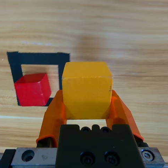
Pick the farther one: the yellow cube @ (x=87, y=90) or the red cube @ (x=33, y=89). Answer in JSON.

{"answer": "red cube"}

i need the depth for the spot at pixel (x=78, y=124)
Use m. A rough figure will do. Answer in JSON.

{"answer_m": 0.28}

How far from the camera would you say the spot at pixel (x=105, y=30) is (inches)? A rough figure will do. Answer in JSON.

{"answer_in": 8}

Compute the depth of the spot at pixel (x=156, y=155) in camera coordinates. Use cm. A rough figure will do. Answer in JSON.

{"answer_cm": 7}

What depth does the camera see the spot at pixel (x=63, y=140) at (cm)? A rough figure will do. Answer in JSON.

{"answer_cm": 7}

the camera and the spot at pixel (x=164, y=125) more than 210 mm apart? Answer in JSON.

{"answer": true}

